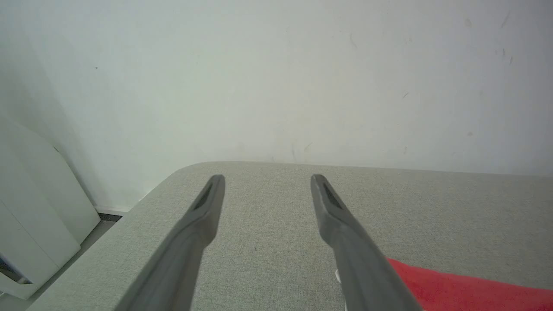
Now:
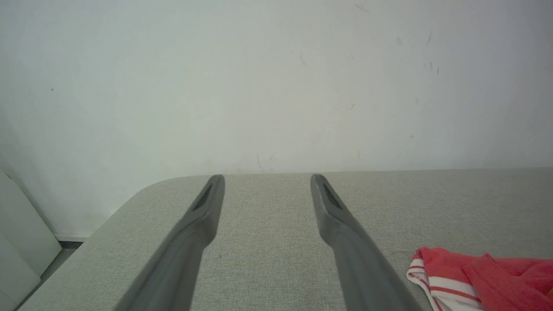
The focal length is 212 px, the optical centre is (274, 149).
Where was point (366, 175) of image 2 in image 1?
[416, 175]
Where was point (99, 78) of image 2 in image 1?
[140, 58]
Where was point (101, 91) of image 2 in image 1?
[142, 71]
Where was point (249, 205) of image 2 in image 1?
[285, 197]
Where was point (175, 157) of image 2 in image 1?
[209, 141]
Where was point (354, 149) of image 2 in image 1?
[399, 144]
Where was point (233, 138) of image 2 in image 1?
[269, 124]
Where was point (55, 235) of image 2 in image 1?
[95, 207]
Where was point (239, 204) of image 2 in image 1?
[275, 194]
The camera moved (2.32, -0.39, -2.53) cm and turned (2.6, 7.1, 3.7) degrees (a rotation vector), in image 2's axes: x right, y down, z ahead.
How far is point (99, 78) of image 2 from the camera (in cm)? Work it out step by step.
In image 1: (140, 58)
Lens distortion: too large to triangulate
Estimated depth ≈ 48.4 cm
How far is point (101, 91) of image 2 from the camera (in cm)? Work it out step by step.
In image 1: (142, 71)
Lens distortion: small
Without the rotation = (142, 71) rotated by (-2.6, -7.1, -3.7) degrees = (100, 85)
Shift in y = 85 - 91 = -6 px, too small to triangulate
Estimated depth ≈ 49.8 cm
